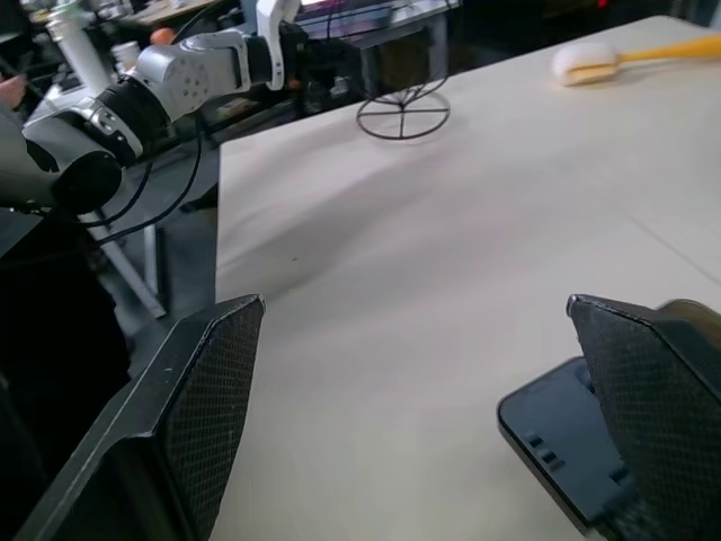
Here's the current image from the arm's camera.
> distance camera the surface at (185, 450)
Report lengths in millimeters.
62 mm.
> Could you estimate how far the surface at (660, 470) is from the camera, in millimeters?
72 mm.
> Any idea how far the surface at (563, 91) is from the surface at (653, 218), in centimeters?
29.0 cm.
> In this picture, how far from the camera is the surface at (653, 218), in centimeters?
37.5 cm.
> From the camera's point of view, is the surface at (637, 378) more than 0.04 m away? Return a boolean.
True
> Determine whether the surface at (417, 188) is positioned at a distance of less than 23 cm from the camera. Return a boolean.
False
